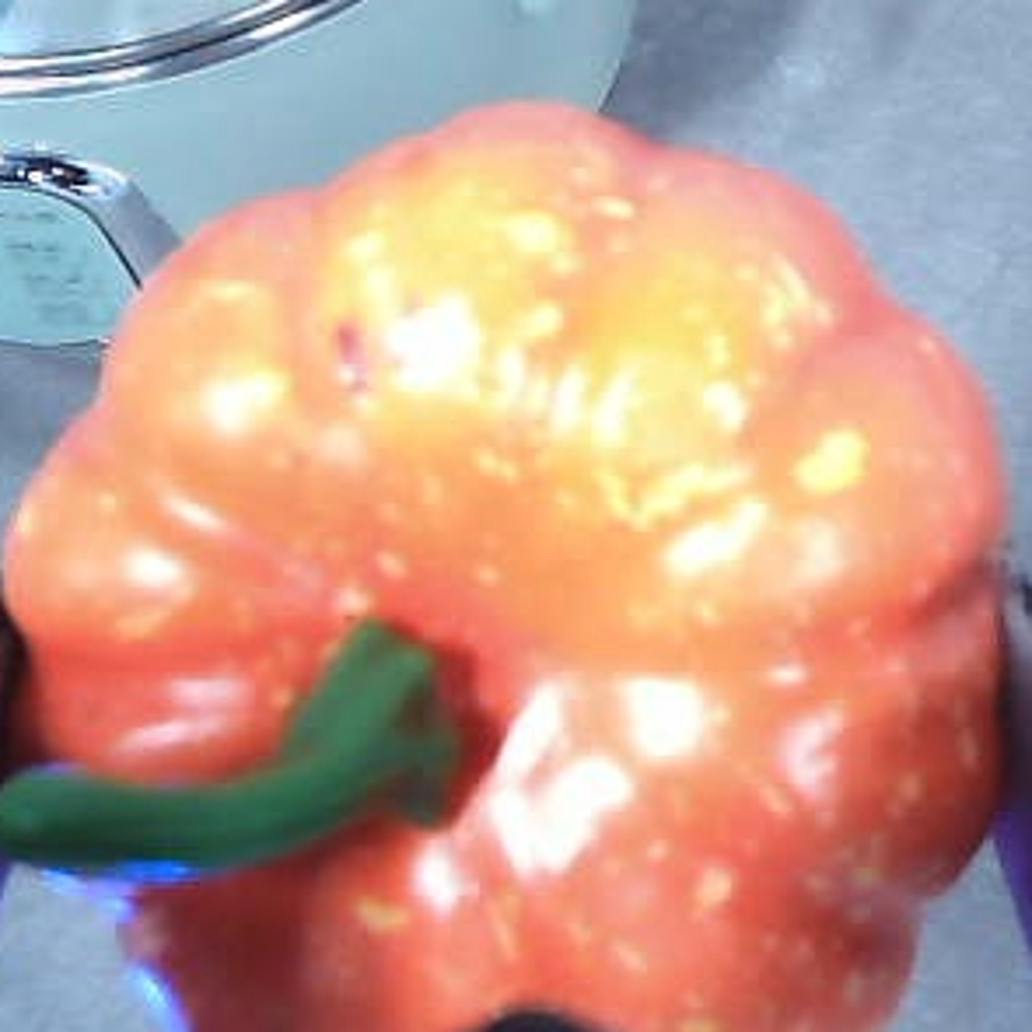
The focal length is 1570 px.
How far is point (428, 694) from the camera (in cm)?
10.5
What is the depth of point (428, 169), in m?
0.115
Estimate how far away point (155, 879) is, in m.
0.082
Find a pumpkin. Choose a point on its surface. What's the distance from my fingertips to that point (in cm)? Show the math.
Where the fingertips would meet: at (505, 606), depth ≈ 13.4 cm
Pumpkin: at (516, 603), depth ≈ 10.5 cm
Forward = object depth − fingertip depth = 10.5 − 13.4 = -2.9 cm
Right of the fingertips ≈ 0.1 cm
Down from the fingertips ≈ -0.6 cm
Distance = √(forward² + right² + down²) = √((-2.9)² + 0.1² + (-0.6)²) = 3.0 cm
